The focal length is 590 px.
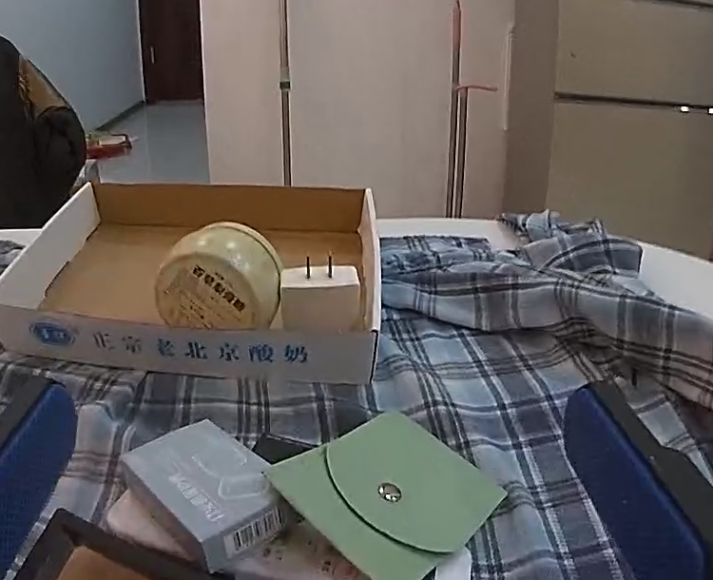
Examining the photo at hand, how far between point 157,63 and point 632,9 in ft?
12.691

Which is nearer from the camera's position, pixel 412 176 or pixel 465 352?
pixel 465 352

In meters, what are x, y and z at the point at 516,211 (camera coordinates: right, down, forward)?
(0.458, -0.215, 1.616)

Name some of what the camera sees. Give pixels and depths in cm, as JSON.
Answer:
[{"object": "cardboard tray", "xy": [176, 341], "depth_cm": 31.3}, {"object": "white plug adapter", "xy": [323, 299], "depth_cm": 33.3}, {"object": "grey box", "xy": [204, 484], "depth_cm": 21.0}, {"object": "green snap pouch", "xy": [395, 493], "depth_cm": 22.3}, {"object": "cream jar", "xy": [223, 284], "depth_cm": 31.5}]

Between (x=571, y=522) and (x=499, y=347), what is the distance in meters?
0.144

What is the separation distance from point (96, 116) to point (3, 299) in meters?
3.632

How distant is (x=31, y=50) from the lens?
101.16 inches

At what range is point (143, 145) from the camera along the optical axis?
3.280 metres

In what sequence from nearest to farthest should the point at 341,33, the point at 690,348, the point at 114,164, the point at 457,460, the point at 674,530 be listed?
the point at 674,530
the point at 457,460
the point at 690,348
the point at 341,33
the point at 114,164

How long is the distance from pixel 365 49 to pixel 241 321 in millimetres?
1483

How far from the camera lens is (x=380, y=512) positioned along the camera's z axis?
211mm

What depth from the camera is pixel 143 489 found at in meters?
0.212

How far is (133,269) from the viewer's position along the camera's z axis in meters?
0.421

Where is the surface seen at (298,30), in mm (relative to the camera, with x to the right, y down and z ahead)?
(-164, -758, 1594)

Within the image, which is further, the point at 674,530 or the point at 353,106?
the point at 353,106

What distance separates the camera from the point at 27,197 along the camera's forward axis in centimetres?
136.6

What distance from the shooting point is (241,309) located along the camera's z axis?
320mm

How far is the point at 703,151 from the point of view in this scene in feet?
4.133
